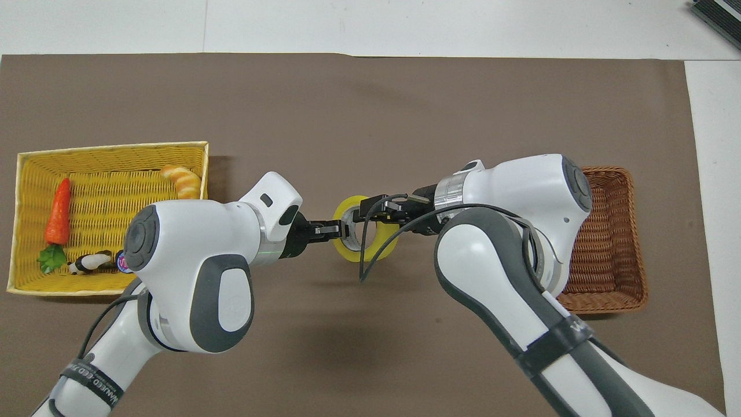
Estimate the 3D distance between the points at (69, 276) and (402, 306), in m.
0.70
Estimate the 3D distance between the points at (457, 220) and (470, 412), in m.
0.59
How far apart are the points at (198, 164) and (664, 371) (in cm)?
108.7
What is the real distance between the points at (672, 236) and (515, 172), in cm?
65.8
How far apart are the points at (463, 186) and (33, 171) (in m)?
0.90
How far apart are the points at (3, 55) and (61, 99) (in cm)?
17.9
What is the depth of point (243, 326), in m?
0.46
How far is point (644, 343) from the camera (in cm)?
84.8
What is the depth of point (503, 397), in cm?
82.7
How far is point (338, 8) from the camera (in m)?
0.95
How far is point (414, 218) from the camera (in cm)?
58.7
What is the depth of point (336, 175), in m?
0.89
